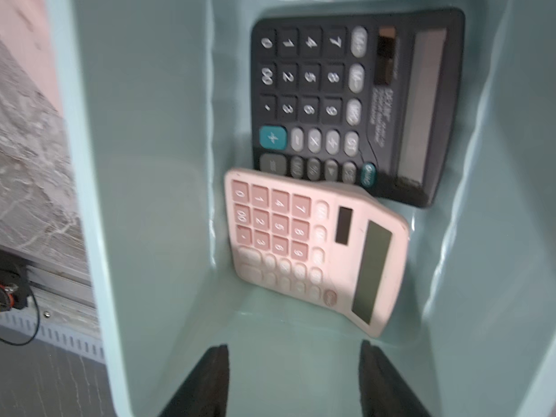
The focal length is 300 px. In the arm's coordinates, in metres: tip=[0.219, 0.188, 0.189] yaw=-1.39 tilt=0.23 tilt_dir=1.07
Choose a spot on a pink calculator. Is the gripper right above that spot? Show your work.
Pink calculator: at (316, 250)
Where the gripper would land: (330, 208)
Offset right in the image ~ -0.009 m
Offset up in the image ~ -0.035 m
Image right, in the arm's axes = (cos(yaw), sin(yaw)) = (cos(-1.39), sin(-1.39)) = (0.180, -0.984)
Image up, in the arm's axes = (-sin(yaw), cos(yaw)) = (0.984, 0.180)
Move = offset right * image right + offset up * image up = -0.009 * (0.180, -0.984) + (-0.035) * (0.984, 0.180) = (-0.036, 0.003) m
New position = tip + move = (0.219, 0.188) + (-0.036, 0.003) = (0.183, 0.191) m
Length of the move = sqrt((-0.036)**2 + 0.003**2) = 0.036 m
Lined up (within 0.02 m)? 0.036 >= 0.02, so no
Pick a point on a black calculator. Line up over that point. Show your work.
Black calculator: at (348, 102)
Where the gripper would land: (330, 208)
Offset right in the image ~ 0.008 m
Offset up in the image ~ 0.067 m
Image right, in the arm's axes = (cos(yaw), sin(yaw)) = (cos(-1.39), sin(-1.39)) = (0.180, -0.984)
Image up, in the arm's axes = (-sin(yaw), cos(yaw)) = (0.984, 0.180)
Move = offset right * image right + offset up * image up = 0.008 * (0.180, -0.984) + 0.067 * (0.984, 0.180) = (0.067, 0.004) m
New position = tip + move = (0.219, 0.188) + (0.067, 0.004) = (0.286, 0.192) m
Length of the move = sqrt(0.067**2 + 0.004**2) = 0.067 m
Lined up to begin with (within 0.02 m)? 0.067 >= 0.02, so no
